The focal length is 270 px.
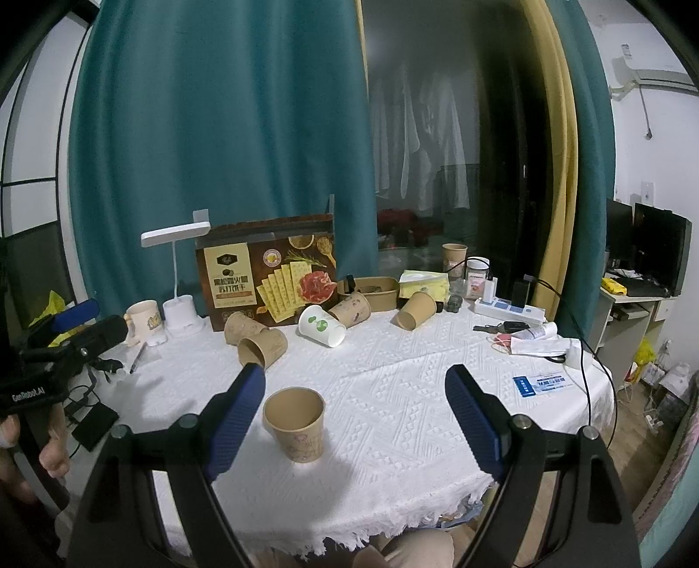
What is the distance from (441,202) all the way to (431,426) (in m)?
1.344

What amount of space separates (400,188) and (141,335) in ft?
4.180

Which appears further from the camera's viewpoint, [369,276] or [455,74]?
[455,74]

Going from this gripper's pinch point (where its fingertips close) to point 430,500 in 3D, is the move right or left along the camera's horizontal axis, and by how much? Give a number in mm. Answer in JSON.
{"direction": "right", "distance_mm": 91}

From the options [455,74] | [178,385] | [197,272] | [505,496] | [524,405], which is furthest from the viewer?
[455,74]

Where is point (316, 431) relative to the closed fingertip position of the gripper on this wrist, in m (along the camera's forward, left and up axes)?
(0.143, 0.042, -0.119)

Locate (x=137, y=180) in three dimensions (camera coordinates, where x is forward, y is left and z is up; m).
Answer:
(0.492, 0.574, 0.299)

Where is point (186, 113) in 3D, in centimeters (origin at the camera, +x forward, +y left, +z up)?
(47.1, 42.7, 45.9)

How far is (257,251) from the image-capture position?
569 mm

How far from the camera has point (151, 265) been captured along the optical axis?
606 mm

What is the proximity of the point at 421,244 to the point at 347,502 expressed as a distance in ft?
4.003

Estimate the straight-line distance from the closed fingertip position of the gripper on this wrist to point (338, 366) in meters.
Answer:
0.374

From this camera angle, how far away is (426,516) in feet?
0.811

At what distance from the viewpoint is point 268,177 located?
24.72 inches

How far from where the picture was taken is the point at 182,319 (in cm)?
60.7

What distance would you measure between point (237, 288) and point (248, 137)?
38.1cm

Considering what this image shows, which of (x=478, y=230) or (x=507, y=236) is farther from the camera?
(x=478, y=230)

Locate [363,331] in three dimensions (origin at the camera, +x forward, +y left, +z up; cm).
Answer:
(60.7, -2.4, -8.7)

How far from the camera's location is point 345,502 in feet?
0.781

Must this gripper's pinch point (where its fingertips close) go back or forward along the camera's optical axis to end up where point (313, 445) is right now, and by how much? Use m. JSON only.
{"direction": "forward", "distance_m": 0.152}

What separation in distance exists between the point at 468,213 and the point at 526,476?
146.6cm

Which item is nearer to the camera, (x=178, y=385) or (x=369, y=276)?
(x=178, y=385)

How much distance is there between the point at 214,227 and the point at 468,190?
1260mm

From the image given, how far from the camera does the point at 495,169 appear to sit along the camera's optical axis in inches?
41.83

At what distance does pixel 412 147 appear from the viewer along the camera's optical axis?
4.049 feet

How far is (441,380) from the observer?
0.431 metres

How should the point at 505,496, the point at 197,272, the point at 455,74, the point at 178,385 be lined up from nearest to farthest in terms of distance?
1. the point at 505,496
2. the point at 178,385
3. the point at 197,272
4. the point at 455,74
